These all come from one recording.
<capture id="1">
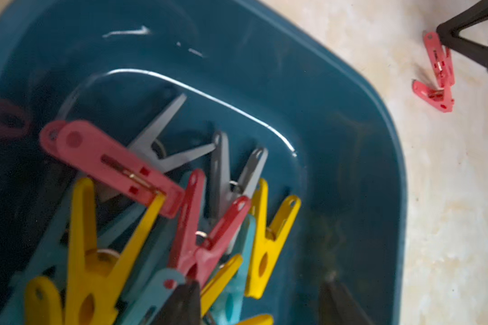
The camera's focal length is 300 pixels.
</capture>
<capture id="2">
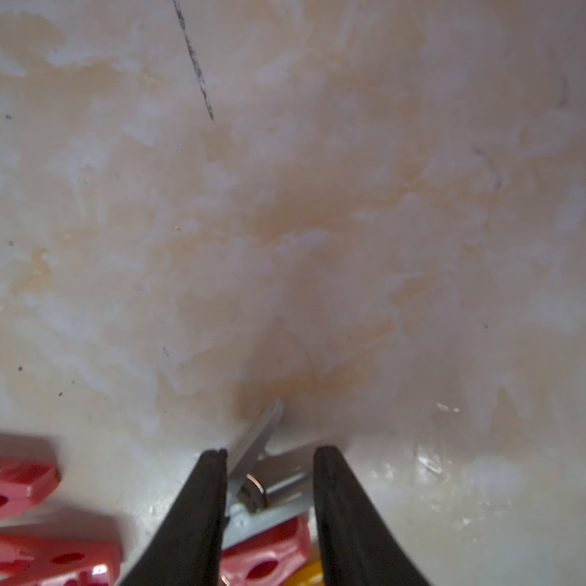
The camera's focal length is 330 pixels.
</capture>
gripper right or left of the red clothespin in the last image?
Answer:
Right
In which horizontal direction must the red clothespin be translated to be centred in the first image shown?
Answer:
Right
